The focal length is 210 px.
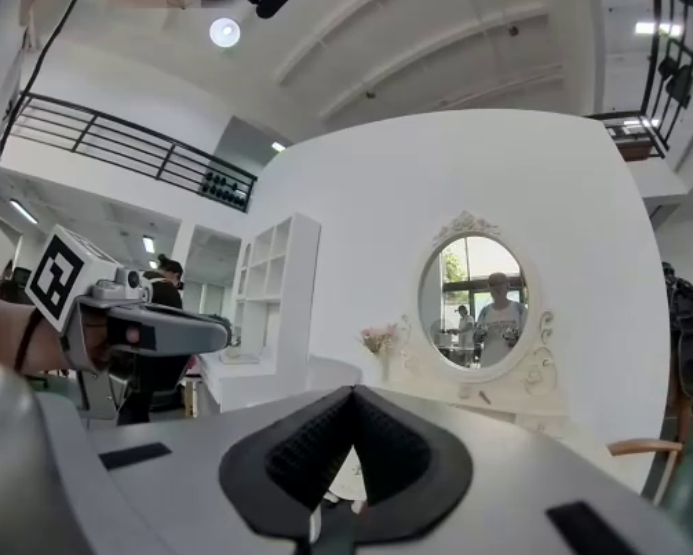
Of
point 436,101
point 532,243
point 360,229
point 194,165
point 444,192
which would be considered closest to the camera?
point 532,243

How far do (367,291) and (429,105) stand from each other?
5158 mm

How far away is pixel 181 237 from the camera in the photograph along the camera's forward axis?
2.749 m

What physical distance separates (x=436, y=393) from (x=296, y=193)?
7.322ft

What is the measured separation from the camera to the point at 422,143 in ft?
3.755

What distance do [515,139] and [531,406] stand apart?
1192 mm

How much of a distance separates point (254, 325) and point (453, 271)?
1.731 meters

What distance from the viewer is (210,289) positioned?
3.829 m

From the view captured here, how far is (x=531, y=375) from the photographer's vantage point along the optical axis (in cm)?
54.7

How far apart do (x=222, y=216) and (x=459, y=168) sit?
367.9 cm

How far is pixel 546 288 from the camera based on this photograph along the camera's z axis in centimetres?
58.2

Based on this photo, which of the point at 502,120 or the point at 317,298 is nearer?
the point at 502,120

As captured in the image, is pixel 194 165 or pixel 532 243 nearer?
pixel 532 243

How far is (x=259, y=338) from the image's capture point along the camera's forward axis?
185.1 cm

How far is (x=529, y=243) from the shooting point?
65.2cm

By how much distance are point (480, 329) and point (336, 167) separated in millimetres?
1706

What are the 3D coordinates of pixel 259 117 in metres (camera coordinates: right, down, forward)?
(-2.045, -3.745, 4.018)

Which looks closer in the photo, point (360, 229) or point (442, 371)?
point (442, 371)

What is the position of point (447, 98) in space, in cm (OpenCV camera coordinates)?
(217.6, -398.1, 349.6)

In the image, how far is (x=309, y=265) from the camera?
1583mm

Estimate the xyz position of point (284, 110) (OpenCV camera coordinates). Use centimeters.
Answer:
(-154.3, -410.3, 426.0)

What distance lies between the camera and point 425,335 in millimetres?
884

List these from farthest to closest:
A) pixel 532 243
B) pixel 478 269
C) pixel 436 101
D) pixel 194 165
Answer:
pixel 436 101
pixel 194 165
pixel 478 269
pixel 532 243
